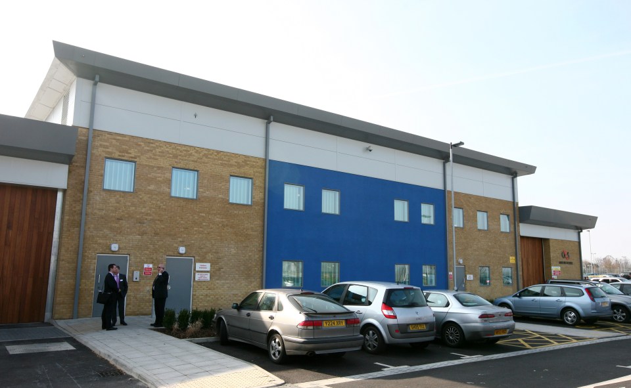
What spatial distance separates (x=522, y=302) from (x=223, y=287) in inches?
443

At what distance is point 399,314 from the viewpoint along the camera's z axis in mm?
10016

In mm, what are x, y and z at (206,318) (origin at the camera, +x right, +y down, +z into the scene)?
(-2784, 3179, 11945)

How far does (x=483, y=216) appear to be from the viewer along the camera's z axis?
1050 inches

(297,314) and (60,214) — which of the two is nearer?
(297,314)

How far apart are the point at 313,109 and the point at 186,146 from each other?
214 inches

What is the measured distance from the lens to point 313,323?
8.39 meters

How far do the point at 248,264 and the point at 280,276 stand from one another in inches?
57.9

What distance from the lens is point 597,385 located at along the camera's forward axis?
298 inches

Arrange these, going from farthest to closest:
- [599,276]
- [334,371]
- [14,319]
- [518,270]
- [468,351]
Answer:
[599,276] → [518,270] → [14,319] → [468,351] → [334,371]

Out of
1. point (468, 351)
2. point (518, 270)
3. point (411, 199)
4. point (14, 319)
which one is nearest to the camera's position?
point (468, 351)

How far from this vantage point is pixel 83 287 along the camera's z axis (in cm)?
1387

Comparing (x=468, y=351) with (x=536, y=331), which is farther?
(x=536, y=331)

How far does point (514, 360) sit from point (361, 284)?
3633 millimetres

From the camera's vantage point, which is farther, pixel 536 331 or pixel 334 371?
pixel 536 331

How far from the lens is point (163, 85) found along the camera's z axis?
15531mm

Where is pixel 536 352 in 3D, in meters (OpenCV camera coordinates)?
(5.17, 3.73, 10.95)

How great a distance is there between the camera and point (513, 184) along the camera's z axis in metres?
28.8

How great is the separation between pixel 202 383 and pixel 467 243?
20786 mm

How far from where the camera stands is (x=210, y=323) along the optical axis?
11.9 meters

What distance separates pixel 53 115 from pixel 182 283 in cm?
790

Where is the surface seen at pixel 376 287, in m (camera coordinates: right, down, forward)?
(1.38, 2.14, 10.62)

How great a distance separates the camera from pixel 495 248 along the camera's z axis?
88.1ft
